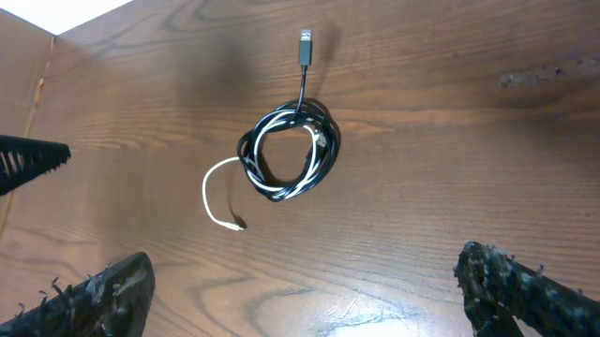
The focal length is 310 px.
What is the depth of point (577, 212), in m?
0.24
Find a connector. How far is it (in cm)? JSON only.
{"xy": [305, 54], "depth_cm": 34.7}
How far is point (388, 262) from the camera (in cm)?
30.6
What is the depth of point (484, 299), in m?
0.08
